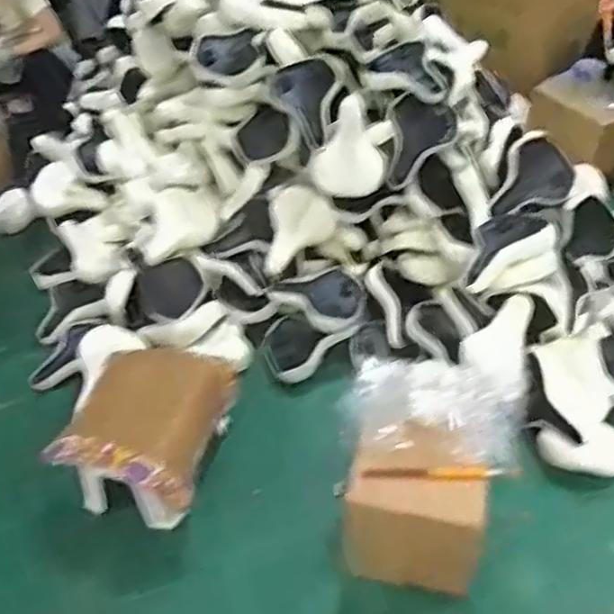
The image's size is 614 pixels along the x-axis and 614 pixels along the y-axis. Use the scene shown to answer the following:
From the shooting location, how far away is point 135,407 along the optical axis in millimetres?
1658

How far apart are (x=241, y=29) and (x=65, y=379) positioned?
1101mm

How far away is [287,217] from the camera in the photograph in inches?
79.96

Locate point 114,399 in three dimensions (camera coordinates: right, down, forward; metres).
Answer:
(-0.461, 0.221, 1.659)

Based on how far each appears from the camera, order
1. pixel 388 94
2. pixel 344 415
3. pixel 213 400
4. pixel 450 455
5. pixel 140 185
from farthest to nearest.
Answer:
1. pixel 140 185
2. pixel 388 94
3. pixel 213 400
4. pixel 344 415
5. pixel 450 455

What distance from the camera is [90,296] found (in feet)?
6.791

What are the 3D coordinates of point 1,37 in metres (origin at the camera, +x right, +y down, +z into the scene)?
(-1.122, -0.990, 2.494)

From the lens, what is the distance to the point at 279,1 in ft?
6.599

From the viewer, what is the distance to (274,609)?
4.575 ft

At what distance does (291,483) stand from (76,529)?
1.670ft

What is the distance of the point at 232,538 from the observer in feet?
5.095

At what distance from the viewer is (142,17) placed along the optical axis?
7.467ft

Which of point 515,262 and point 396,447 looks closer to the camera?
point 396,447

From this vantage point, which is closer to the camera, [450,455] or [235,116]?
[450,455]

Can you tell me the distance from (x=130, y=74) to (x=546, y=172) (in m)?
1.422

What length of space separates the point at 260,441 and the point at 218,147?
88.6cm

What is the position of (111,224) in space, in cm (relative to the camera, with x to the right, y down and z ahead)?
(-61.7, -26.0, 216.8)

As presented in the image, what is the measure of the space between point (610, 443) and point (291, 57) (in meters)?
1.260

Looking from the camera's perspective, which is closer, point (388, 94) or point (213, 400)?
point (213, 400)

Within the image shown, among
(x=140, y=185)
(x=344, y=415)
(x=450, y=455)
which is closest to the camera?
(x=450, y=455)

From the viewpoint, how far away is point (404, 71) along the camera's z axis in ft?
5.878

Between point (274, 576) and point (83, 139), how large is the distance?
164.0cm

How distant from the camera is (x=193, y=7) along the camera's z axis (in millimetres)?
2036
